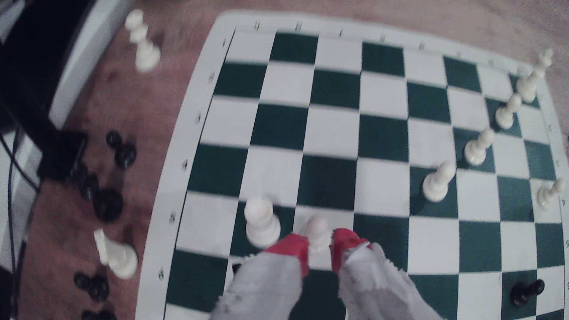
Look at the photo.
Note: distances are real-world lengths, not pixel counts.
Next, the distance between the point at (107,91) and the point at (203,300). 200 millimetres
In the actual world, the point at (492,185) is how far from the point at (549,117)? 123 millimetres
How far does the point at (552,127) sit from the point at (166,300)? 352 millimetres
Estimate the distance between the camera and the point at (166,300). 200 millimetres
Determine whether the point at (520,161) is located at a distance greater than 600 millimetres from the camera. no
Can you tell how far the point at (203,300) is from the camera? 201 millimetres
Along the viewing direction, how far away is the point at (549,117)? 269 millimetres
